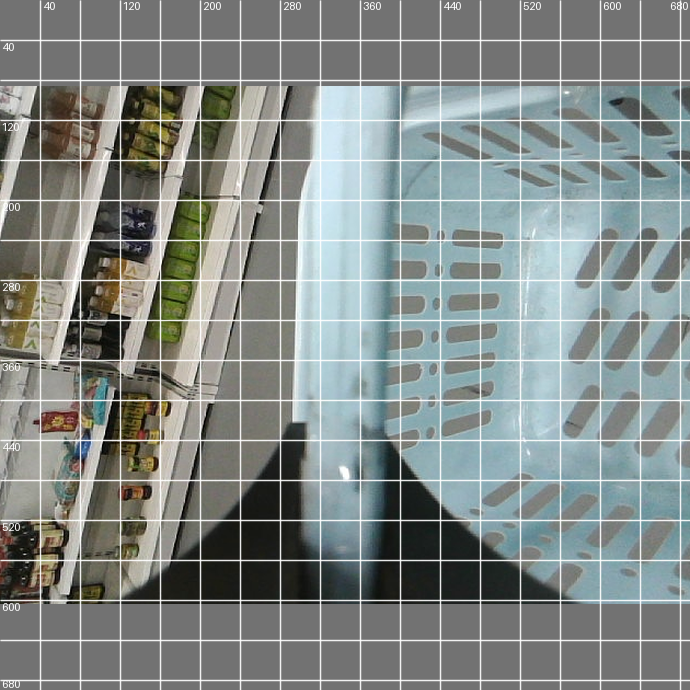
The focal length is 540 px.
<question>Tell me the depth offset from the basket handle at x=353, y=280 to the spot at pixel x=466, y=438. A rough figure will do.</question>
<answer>23 centimeters</answer>
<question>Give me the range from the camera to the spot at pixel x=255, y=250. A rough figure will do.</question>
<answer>251 centimeters</answer>
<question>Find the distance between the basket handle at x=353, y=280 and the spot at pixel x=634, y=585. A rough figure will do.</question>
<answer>21 centimeters</answer>
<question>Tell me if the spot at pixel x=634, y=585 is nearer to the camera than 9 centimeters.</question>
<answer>no</answer>
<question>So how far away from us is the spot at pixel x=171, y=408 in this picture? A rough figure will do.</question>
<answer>254 centimeters</answer>
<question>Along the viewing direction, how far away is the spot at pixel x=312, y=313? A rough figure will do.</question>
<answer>9 centimeters</answer>
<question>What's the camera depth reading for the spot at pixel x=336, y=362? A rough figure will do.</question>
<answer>9 centimeters</answer>
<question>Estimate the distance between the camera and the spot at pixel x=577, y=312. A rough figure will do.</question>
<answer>30 centimeters</answer>
